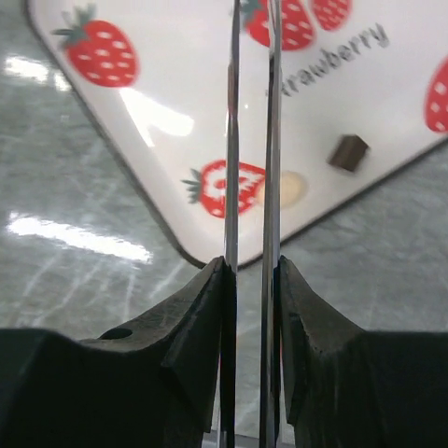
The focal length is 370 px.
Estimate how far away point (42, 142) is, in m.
0.28
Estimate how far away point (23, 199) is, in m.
0.28
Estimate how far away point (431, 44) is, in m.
0.30
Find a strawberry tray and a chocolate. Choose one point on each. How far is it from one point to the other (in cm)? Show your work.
Strawberry tray: pixel (393, 75), depth ≈ 29.7 cm
Chocolate: pixel (349, 153), depth ≈ 27.8 cm
Offset across the image ≈ 7.9 cm
Depth offset = 29.7 − 27.8 = 1.9 cm
Straight-line distance = √(offset across the image² + depth offset²) = √(7.9² + 1.9²) = 8.1 cm
